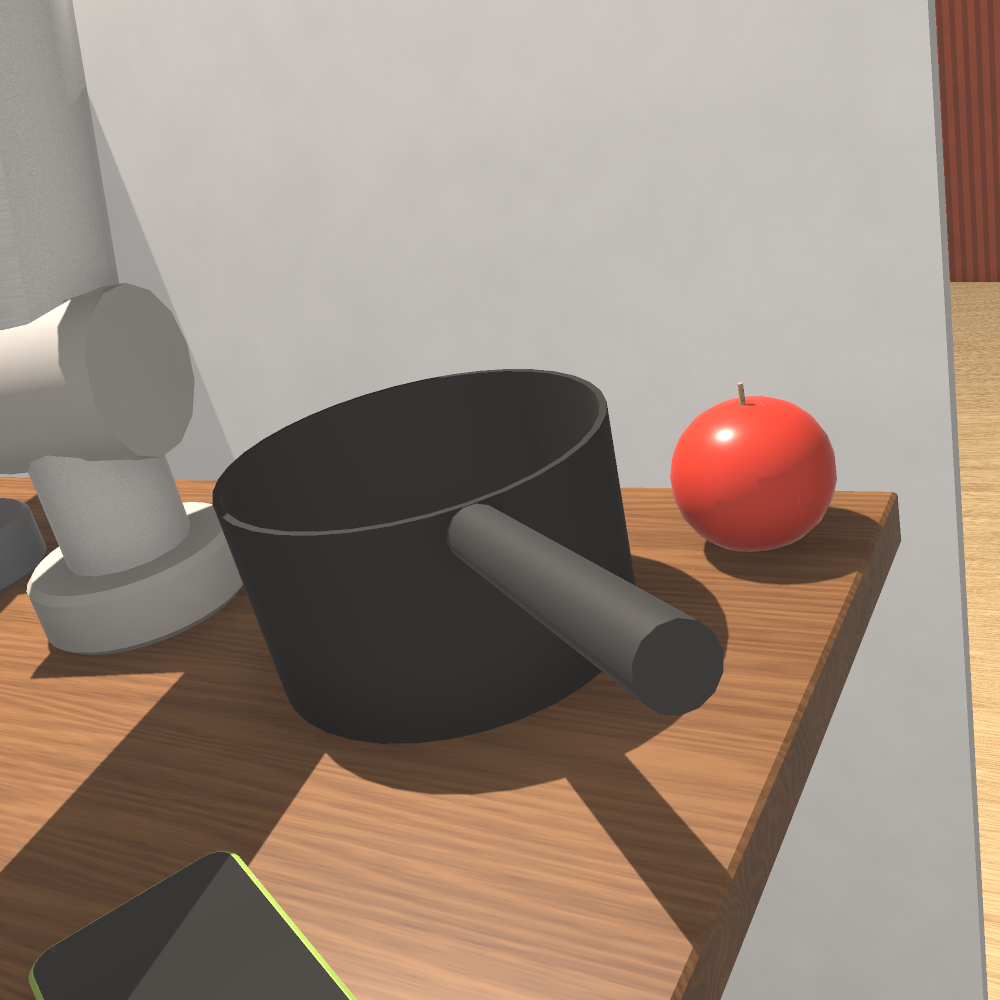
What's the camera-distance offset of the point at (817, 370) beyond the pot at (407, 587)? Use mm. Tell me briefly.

Something like 233 mm.

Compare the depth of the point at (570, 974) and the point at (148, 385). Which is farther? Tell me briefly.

I'd go with the point at (148, 385).

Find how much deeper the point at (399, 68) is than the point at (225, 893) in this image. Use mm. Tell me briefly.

308 mm behind.

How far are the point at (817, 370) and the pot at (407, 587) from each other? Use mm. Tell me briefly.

Somewhere around 335 mm.

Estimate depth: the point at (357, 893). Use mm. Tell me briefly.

Its depth is about 365 mm.

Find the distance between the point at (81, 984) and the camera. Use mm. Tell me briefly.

About 342 mm.

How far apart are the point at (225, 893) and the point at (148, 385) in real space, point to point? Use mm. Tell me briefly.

Approximately 272 mm.

